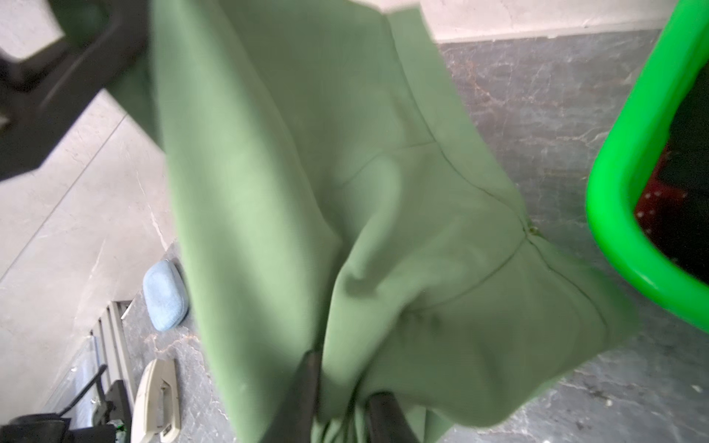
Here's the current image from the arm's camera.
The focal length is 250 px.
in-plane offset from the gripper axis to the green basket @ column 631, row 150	162mm to the right, 59mm up
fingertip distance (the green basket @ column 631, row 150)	191mm
